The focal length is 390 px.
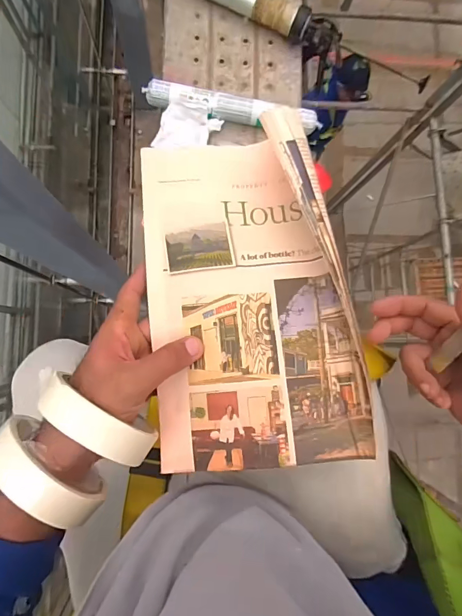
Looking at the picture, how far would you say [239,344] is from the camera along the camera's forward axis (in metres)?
0.315

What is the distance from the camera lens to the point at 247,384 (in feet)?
1.019

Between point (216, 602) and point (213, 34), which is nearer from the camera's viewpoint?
point (216, 602)

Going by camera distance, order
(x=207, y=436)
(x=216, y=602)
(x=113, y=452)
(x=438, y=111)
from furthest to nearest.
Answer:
1. (x=438, y=111)
2. (x=207, y=436)
3. (x=113, y=452)
4. (x=216, y=602)

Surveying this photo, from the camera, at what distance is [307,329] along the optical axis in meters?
0.327

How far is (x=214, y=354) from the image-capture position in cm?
31.4

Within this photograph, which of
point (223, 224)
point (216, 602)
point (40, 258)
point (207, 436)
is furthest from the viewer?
point (40, 258)

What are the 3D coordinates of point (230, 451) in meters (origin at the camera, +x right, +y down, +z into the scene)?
(0.000, 0.112, 0.306)

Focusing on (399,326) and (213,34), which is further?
(213,34)

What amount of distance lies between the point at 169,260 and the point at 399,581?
0.375 m

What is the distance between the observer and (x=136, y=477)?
43.0cm

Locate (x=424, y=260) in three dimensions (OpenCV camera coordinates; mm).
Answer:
(1222, -303, 2479)

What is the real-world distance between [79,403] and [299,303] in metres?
0.186

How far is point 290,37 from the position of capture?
2.779ft

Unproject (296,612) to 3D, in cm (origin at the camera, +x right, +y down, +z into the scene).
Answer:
(3.1, 14.3, 18.4)

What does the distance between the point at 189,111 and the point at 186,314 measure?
613 mm

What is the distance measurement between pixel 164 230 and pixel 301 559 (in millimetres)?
261

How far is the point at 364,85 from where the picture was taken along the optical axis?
236.2 centimetres

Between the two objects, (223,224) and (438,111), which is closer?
(223,224)

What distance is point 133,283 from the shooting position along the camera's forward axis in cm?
32.3

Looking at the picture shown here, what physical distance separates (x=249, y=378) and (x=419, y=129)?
244.6cm

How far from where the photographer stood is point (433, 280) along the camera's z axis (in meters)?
2.395

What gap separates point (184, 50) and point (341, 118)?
204.7cm
